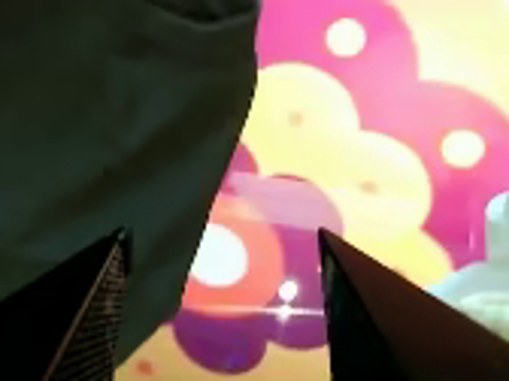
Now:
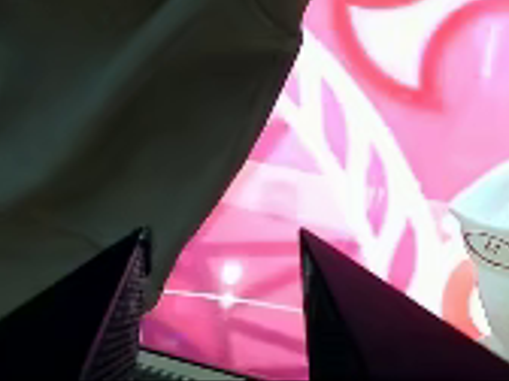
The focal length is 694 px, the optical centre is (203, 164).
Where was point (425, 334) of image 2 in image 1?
on the gripper
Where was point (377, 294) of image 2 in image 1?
on the gripper
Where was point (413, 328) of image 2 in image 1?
on the gripper
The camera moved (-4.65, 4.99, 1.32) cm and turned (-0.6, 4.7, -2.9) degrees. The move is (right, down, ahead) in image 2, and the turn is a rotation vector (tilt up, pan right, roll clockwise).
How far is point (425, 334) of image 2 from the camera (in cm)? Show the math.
In image 1: it moves with the camera, so can't triangulate
Depth by eye: about 14.1 cm
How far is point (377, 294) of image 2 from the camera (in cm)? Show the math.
In image 1: it moves with the camera, so can't triangulate
Depth by eye: about 16.0 cm
